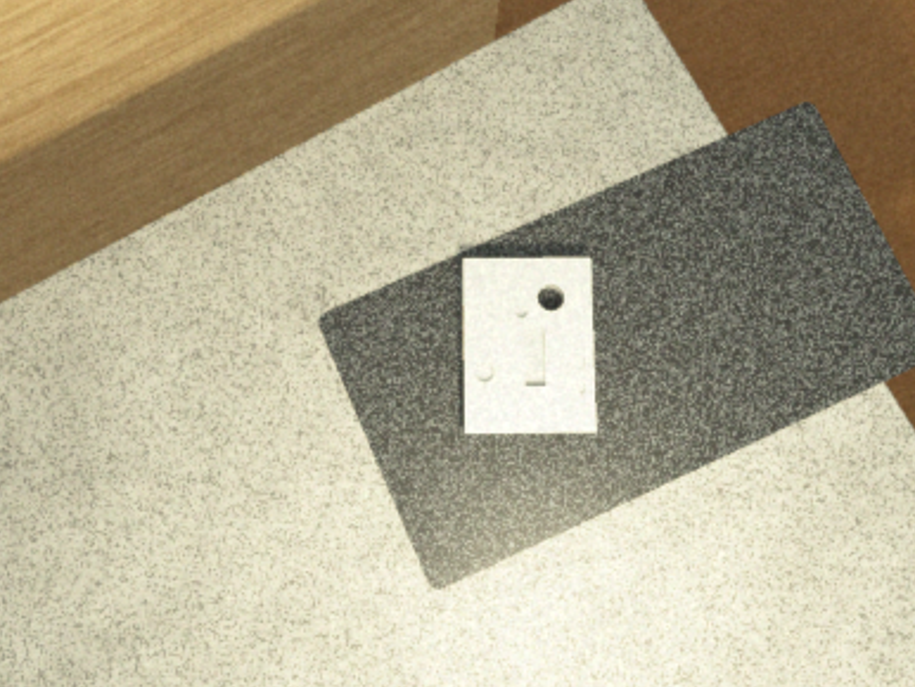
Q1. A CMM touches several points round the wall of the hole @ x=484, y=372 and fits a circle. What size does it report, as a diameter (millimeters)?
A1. 18

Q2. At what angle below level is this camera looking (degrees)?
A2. 84

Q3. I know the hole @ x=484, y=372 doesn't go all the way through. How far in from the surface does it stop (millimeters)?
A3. 8

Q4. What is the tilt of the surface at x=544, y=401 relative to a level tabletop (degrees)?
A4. 0

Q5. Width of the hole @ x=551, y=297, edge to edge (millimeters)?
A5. 26

